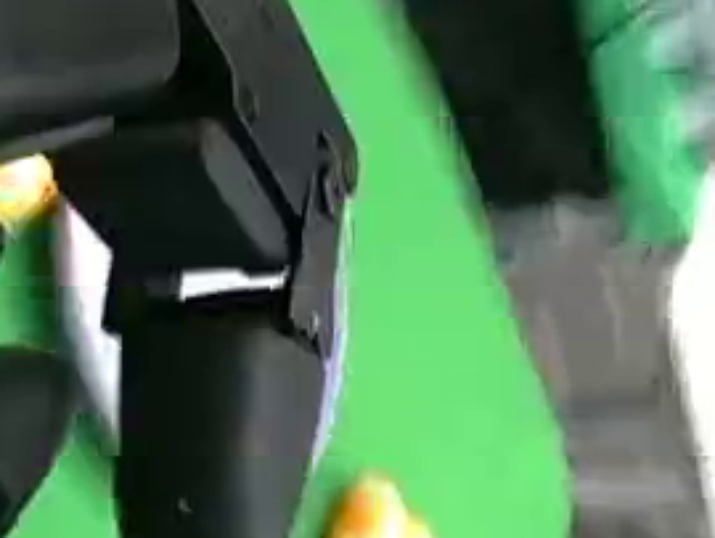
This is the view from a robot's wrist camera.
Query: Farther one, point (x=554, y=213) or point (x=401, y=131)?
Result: point (x=554, y=213)
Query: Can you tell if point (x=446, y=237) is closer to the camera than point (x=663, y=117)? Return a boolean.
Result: True
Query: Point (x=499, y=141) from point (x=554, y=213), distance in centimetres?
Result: 11.4
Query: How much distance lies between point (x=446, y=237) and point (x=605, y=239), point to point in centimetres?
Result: 56.7
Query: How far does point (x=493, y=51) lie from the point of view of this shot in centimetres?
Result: 112.0
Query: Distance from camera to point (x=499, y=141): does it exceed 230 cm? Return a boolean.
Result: False
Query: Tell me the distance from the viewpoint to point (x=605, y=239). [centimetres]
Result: 126.4
